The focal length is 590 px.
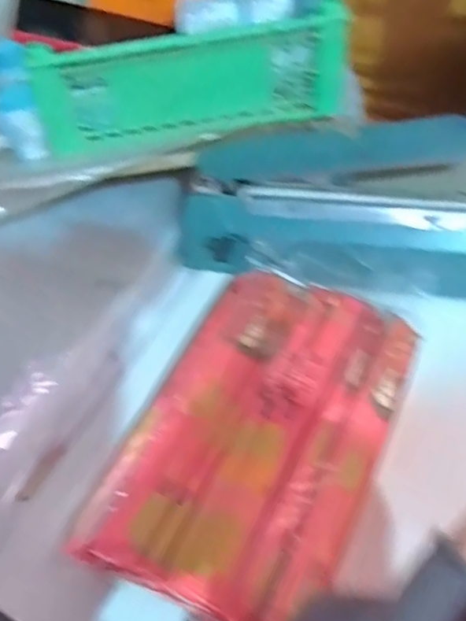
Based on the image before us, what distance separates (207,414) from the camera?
1.492 ft

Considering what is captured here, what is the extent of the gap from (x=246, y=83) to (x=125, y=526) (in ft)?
1.30

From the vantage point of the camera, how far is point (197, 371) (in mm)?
485

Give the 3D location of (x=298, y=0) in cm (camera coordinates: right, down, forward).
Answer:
(5.9, -28.0, 51.8)

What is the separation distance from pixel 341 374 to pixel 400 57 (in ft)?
1.88

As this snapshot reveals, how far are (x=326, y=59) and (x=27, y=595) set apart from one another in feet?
1.62

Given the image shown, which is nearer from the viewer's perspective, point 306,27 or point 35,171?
point 306,27

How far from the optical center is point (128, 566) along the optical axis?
387 mm

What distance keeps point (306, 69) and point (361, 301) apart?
22.1cm

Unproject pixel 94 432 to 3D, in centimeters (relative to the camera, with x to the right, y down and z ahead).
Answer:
(-11.5, 10.1, 48.7)

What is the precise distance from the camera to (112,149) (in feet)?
1.85

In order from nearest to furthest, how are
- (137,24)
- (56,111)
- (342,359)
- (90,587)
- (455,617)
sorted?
(455,617) → (90,587) → (342,359) → (56,111) → (137,24)

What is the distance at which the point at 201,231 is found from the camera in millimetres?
556

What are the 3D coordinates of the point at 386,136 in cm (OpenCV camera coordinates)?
(12.9, -14.6, 49.1)

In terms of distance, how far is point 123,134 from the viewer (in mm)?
555

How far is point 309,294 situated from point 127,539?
0.814 feet

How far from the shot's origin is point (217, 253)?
55.8cm

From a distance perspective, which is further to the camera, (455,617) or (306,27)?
(306,27)

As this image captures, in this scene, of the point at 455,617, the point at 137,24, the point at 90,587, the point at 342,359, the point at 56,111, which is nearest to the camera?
the point at 455,617

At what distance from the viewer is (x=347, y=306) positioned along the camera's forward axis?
0.50 meters

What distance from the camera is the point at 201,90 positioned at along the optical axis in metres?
0.55

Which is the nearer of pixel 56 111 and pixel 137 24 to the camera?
pixel 56 111
